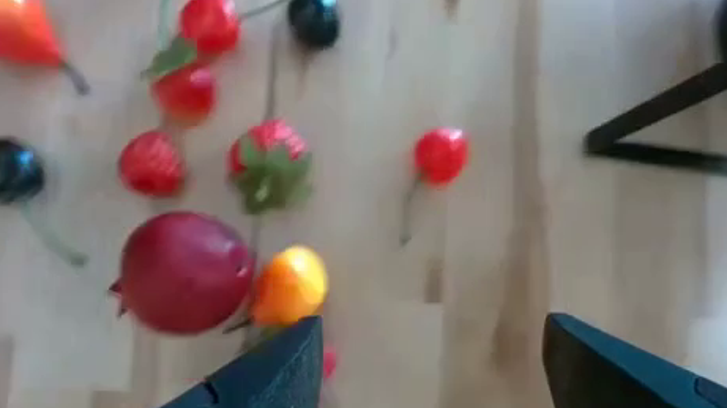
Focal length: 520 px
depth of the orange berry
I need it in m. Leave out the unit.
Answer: 0.199
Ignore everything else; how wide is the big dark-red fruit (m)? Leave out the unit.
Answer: 0.048
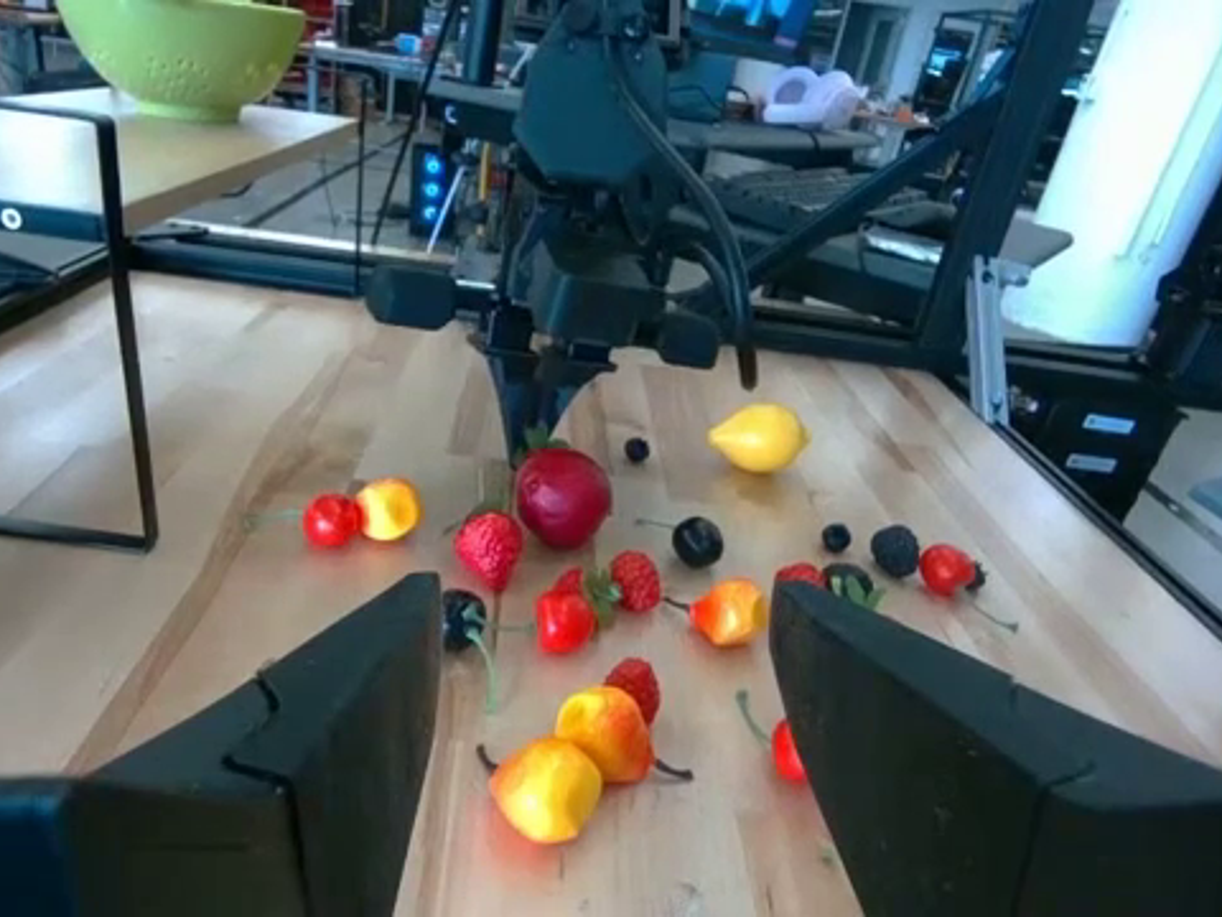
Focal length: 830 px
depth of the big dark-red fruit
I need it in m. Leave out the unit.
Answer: 0.416
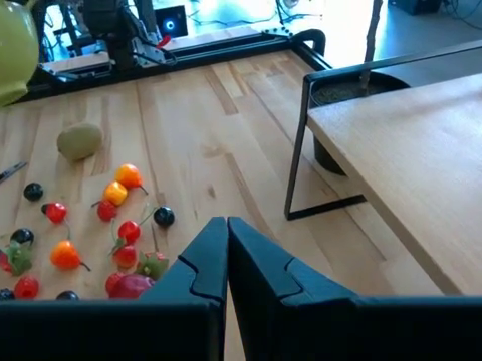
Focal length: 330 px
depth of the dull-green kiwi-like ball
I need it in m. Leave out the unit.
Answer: 0.484
